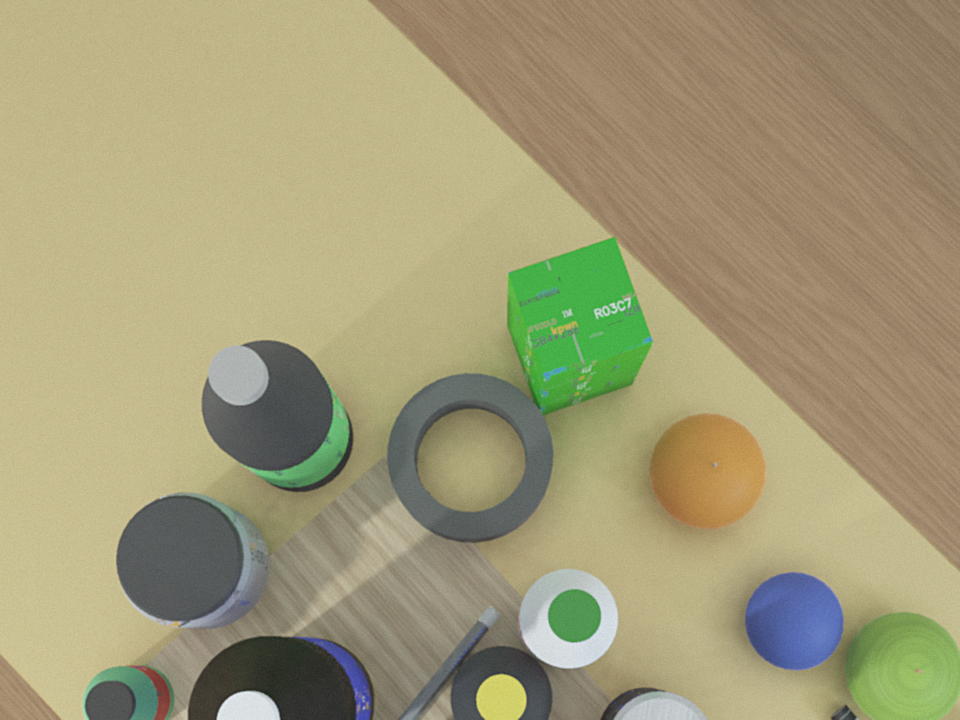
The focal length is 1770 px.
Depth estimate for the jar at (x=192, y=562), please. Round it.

Approx. 1.11 metres.

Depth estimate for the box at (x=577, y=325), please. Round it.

Approx. 1.07 metres.

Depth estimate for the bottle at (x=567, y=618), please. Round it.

Approx. 0.99 metres.

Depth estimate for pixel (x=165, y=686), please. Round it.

Approx. 1.20 metres.

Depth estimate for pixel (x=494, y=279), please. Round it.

Approx. 1.26 metres.

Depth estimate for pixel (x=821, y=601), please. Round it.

Approx. 1.16 metres.

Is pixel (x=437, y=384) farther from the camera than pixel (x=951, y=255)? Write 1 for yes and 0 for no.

0

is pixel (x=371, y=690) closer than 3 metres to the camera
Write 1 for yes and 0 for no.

1

